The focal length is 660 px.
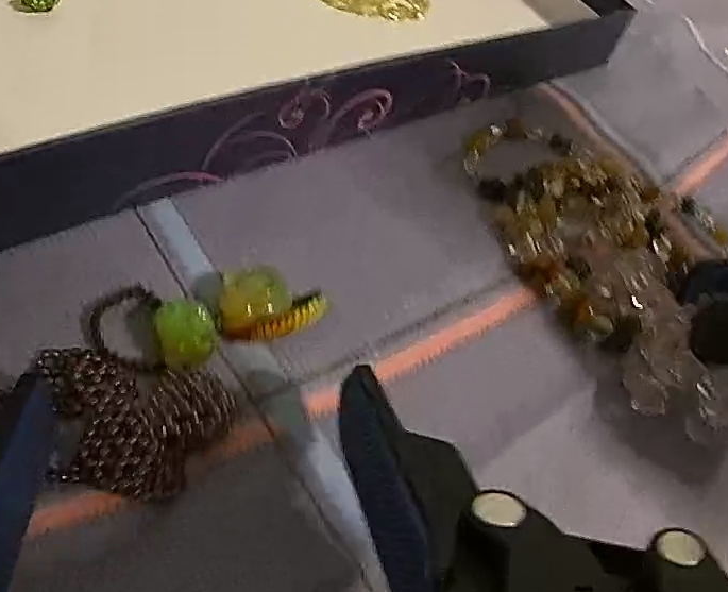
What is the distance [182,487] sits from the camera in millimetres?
122

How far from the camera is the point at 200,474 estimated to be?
0.411ft

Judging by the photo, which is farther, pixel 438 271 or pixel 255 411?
pixel 438 271

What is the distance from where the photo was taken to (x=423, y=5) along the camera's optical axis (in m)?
0.25

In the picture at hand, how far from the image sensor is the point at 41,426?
9.9 cm

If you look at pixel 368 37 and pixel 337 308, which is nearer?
pixel 337 308

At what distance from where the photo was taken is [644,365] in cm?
16.9

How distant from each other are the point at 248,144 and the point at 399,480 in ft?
0.33

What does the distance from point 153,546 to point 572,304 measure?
0.13 metres

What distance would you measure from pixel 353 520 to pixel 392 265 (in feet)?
0.22

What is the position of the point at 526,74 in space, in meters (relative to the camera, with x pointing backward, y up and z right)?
(-0.229, 0.079, 0.064)

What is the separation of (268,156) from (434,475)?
0.11 meters

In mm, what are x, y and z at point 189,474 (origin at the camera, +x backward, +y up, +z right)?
(-124, -37, -33)

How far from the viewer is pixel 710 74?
311mm

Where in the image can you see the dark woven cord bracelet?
(135, 426)

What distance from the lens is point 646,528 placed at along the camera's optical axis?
0.15 m

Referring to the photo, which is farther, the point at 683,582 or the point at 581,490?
the point at 581,490

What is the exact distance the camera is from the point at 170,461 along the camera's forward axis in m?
0.12
